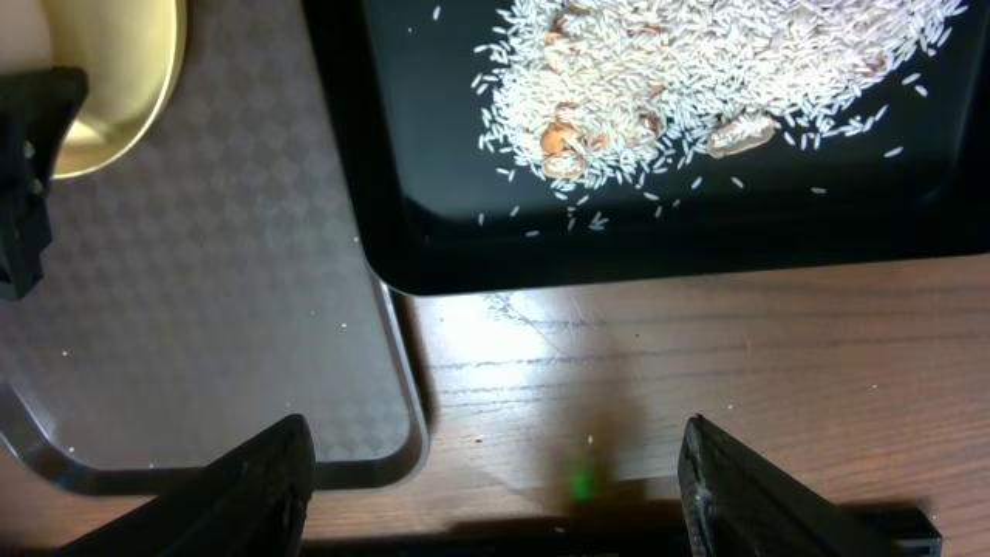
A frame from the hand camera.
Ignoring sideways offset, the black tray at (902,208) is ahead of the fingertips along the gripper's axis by 147 millimetres.
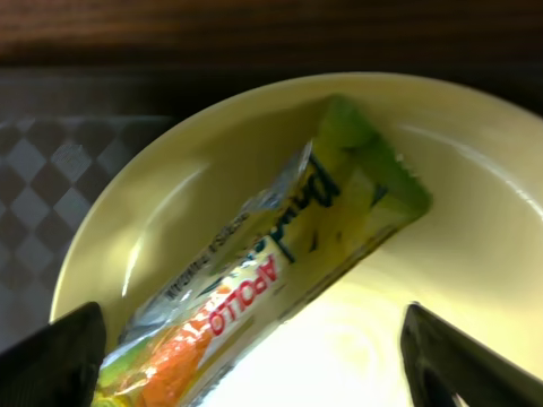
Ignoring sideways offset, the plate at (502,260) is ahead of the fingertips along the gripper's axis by 26 millimetres.
